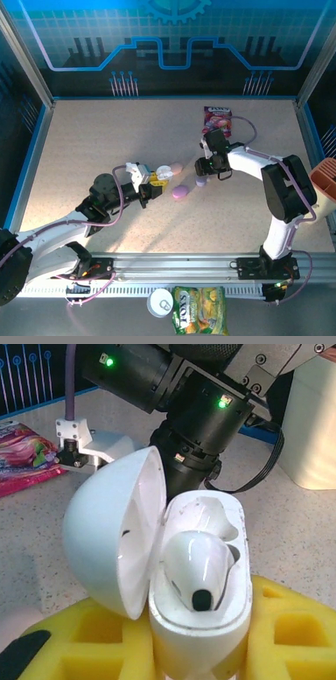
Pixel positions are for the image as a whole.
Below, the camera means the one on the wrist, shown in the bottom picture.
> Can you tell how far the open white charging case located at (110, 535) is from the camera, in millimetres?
56
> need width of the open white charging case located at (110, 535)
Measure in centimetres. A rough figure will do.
4
